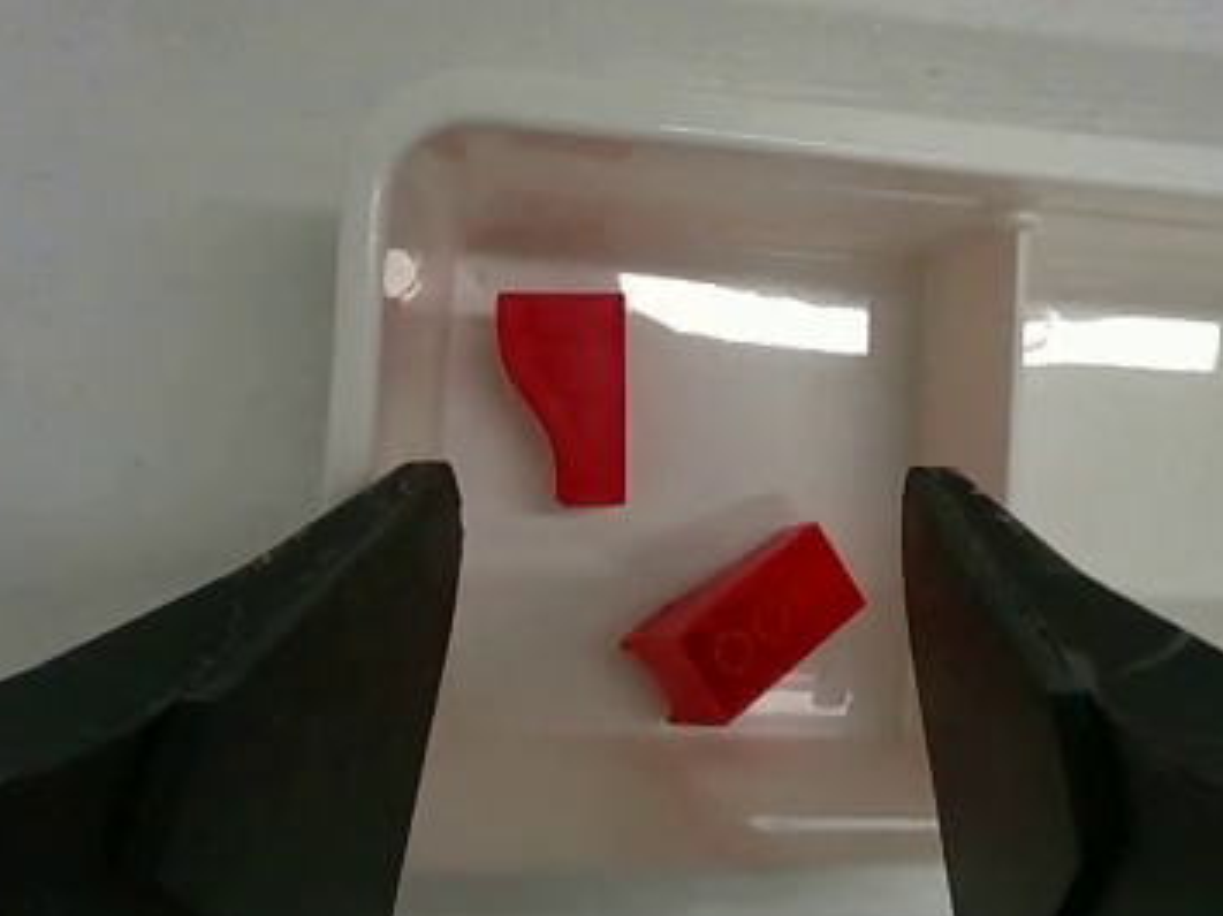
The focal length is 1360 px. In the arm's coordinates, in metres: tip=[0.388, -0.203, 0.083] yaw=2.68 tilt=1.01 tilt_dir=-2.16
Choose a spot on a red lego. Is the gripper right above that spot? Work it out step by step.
Red lego: pixel (747, 623)
Spot straight below the gripper: (640, 497)
Error right in the image ≈ 0.016 m
Error up in the image ≈ -0.019 m
Image right, in the arm's axes = (cos(yaw), sin(yaw)) = (cos(2.68), sin(2.68)) = (-0.895, 0.445)
Image up, in the arm's axes = (-sin(yaw), cos(yaw)) = (-0.445, -0.895)
Move = error right × image right + error up × image up = 0.016 × (-0.895, 0.445) + (-0.019) × (-0.445, -0.895) = (-0.006, 0.024) m
Goal = tip + move = (0.388, -0.203) + (-0.006, 0.024) = (0.382, -0.179) m
Length of the move = √((-0.006)² + 0.024²) = 0.025 m
Lined up (within 0.02 m)? 0.025 ≥ 0.02, so no
